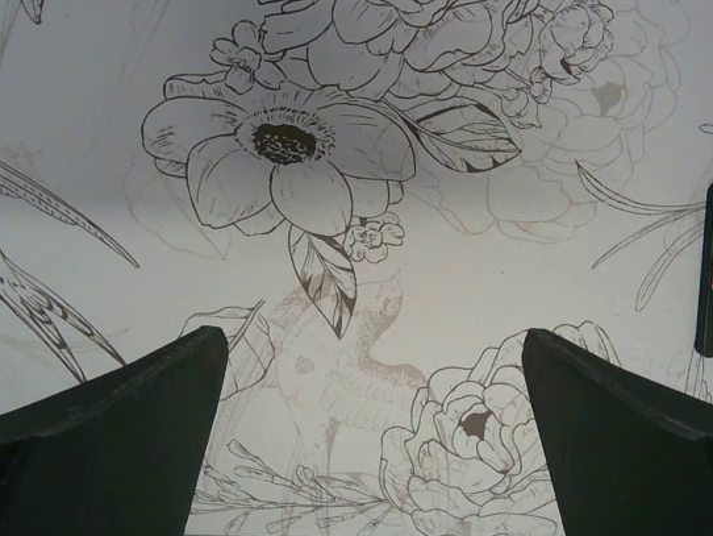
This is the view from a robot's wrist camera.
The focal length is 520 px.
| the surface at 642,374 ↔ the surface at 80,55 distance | 0.273 metres |
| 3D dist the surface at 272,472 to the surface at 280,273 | 0.097 metres |
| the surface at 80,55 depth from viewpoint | 0.180 metres |
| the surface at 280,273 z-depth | 0.210 metres |
